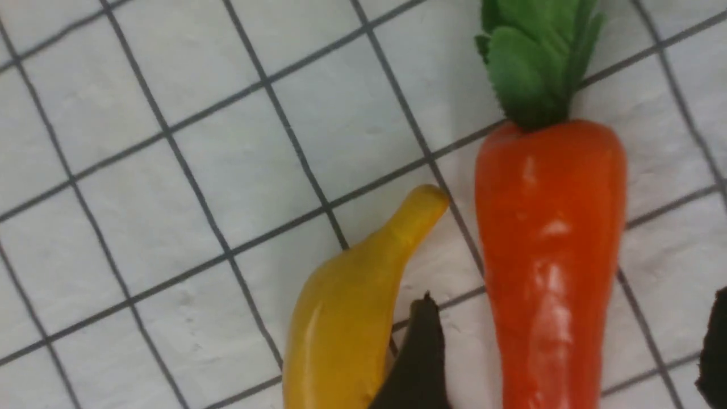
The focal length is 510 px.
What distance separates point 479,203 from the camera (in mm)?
152

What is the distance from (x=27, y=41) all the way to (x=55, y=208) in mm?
63

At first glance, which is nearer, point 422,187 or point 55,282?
point 422,187

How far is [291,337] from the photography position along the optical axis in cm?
15.7

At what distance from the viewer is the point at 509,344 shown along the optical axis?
6.05 inches

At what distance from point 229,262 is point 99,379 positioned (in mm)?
69

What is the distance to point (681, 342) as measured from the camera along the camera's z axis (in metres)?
0.18

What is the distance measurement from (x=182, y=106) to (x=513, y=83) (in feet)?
0.38

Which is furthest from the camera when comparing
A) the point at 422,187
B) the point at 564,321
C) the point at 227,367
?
the point at 227,367

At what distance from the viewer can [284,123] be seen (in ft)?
0.60

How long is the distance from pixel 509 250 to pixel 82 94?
0.16 metres

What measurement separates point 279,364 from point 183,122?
0.312 ft

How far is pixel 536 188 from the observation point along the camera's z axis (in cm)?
13.8

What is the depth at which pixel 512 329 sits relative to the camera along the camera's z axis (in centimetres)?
15.2

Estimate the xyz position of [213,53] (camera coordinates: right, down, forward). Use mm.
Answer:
(-57, -57, 185)

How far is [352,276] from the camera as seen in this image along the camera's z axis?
15.6 centimetres

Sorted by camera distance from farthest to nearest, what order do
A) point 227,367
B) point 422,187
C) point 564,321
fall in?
point 227,367
point 422,187
point 564,321

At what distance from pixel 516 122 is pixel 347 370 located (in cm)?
8.9

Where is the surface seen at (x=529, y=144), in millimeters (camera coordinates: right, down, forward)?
(42, -19, 140)

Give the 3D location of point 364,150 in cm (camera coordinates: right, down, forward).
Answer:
(-0.3, -2.2, 18.1)

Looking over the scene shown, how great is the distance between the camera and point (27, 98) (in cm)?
19.1

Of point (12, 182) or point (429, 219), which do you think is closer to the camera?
point (429, 219)
